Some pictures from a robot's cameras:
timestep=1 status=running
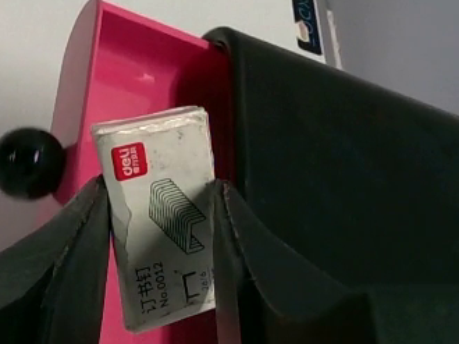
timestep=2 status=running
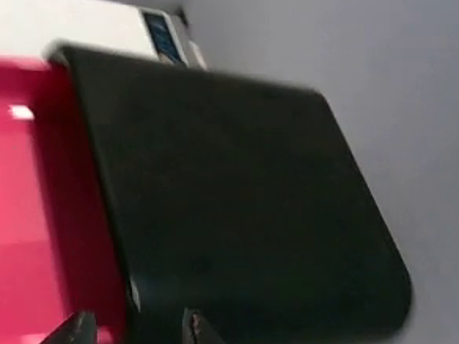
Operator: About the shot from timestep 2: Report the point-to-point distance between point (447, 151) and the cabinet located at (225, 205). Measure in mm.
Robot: Approximately 238 mm
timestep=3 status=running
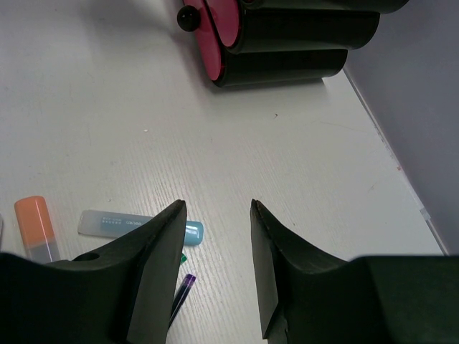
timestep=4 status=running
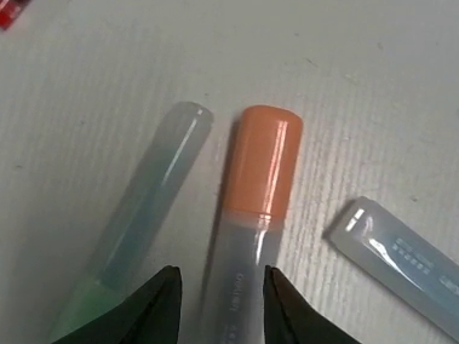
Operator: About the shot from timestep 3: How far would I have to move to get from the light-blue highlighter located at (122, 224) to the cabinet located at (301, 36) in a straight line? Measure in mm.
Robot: Approximately 276 mm
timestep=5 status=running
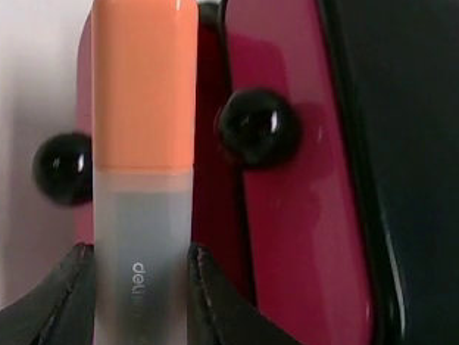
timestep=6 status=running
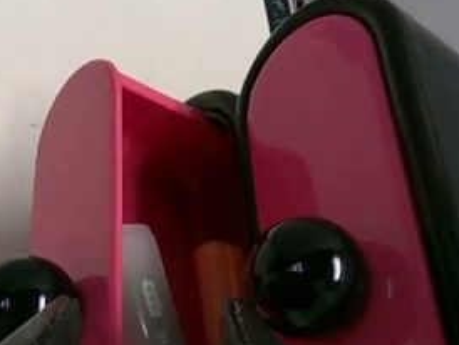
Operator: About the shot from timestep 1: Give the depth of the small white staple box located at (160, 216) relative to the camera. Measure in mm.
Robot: Approximately 144 mm
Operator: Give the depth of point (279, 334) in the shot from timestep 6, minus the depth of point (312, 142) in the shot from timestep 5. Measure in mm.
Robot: -34 mm
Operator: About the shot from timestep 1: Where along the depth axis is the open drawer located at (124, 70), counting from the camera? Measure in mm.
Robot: Approximately 292 mm
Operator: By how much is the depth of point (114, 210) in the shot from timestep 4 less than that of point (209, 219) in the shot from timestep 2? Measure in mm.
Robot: 129 mm
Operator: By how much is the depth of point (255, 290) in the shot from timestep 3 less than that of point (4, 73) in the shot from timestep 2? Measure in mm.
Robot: 49 mm
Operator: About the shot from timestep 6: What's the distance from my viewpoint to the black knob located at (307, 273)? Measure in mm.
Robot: Approximately 157 mm
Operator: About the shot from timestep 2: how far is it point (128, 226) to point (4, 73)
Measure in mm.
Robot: Approximately 133 mm
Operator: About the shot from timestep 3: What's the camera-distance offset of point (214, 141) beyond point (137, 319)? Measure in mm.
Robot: Approximately 276 mm
